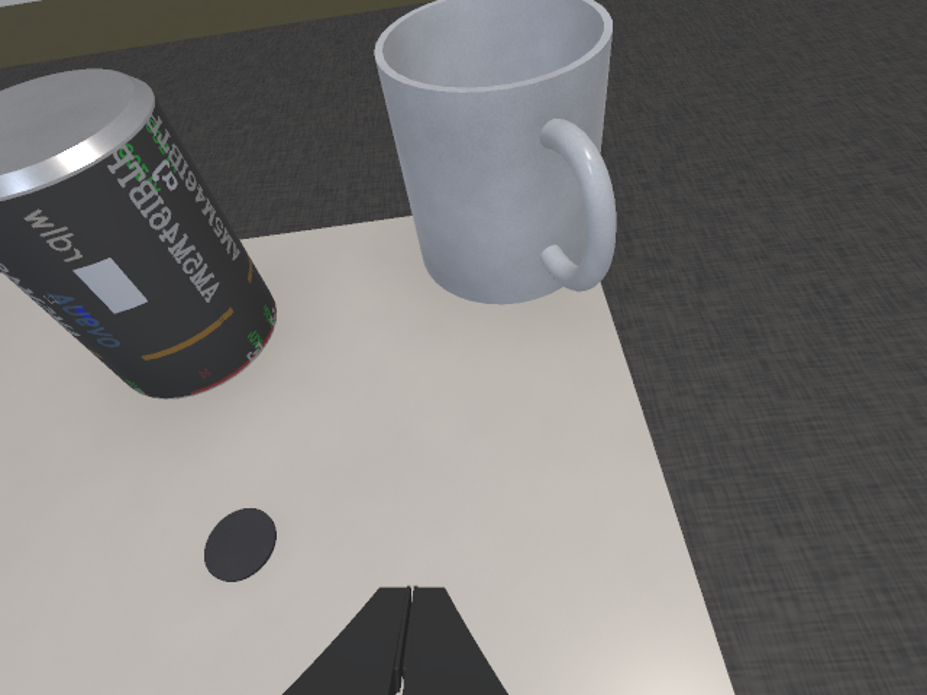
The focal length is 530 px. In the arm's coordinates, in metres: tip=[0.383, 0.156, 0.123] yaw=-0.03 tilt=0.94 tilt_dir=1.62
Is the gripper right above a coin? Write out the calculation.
Coin: pixel (239, 545)
Where the gripper would land if lowered straight down: (445, 637)
Offset right in the picture ~ -0.074 m
Offset up in the picture ~ 0.030 m
Picture right, in the arm's axes = (cos(yaw), sin(yaw)) = (cos(-0.03), sin(-0.03)) = (1.000, -0.030)
Picture up, in the arm's axes = (-sin(yaw), cos(yaw)) = (0.030, 1.000)
Move = offset right * picture right + offset up * picture up = -0.074 * (1.000, -0.030) + 0.030 * (0.030, 1.000) = (-0.073, 0.032) m
New position = tip + move = (0.383, 0.156) + (-0.073, 0.032) = (0.310, 0.188) m
Length of the move = sqrt((-0.073)**2 + 0.032**2) = 0.080 m
Lined up (within 0.02 m)? 0.080 >= 0.02, so no
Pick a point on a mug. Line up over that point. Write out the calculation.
Mug: pixel (501, 142)
Where the gripper would land if lowered straight down: (445, 637)
Offset right in the picture ~ 0.027 m
Offset up in the picture ~ 0.136 m
Picture right, in the arm's axes = (cos(yaw), sin(yaw)) = (cos(-0.03), sin(-0.03)) = (1.000, -0.030)
Picture up, in the arm's axes = (-sin(yaw), cos(yaw)) = (0.030, 1.000)
Move = offset right * picture right + offset up * picture up = 0.027 * (1.000, -0.030) + 0.136 * (0.030, 1.000) = (0.031, 0.135) m
New position = tip + move = (0.383, 0.156) + (0.031, 0.135) = (0.414, 0.291) m
Length of the move = sqrt(0.031**2 + 0.135**2) = 0.139 m
Lined up to begin with (within 0.02 m)? 0.139 >= 0.02, so no
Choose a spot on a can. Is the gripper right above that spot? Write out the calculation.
Can: pixel (125, 235)
Where the gripper would land if lowered straight down: (445, 637)
Offset right in the picture ~ -0.094 m
Offset up in the picture ~ 0.102 m
Picture right, in the arm's axes = (cos(yaw), sin(yaw)) = (cos(-0.03), sin(-0.03)) = (1.000, -0.030)
Picture up, in the arm's axes = (-sin(yaw), cos(yaw)) = (0.030, 1.000)
Move = offset right * picture right + offset up * picture up = -0.094 * (1.000, -0.030) + 0.102 * (0.030, 1.000) = (-0.091, 0.105) m
New position = tip + move = (0.383, 0.156) + (-0.091, 0.105) = (0.292, 0.261) m
Length of the move = sqrt((-0.091)**2 + 0.105**2) = 0.139 m
Lined up (within 0.02 m)? 0.139 >= 0.02, so no
